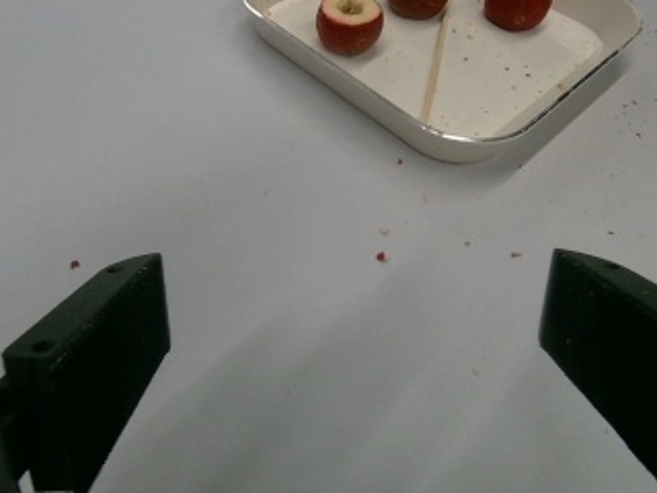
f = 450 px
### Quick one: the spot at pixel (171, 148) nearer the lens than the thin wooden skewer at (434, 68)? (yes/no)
yes

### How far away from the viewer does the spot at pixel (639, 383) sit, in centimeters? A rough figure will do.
7 centimeters

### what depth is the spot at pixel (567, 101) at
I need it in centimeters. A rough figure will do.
21 centimeters

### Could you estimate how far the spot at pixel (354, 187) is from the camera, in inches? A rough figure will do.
7 inches

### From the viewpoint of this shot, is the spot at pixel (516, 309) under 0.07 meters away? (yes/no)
no

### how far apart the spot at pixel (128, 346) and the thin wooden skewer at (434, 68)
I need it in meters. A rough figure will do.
0.18 meters

